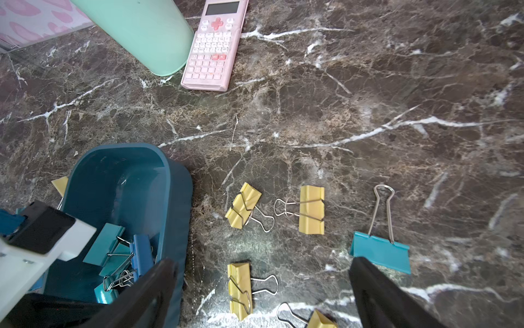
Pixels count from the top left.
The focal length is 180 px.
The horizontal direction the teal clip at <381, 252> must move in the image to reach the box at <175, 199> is left.
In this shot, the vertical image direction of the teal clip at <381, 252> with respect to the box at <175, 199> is down.
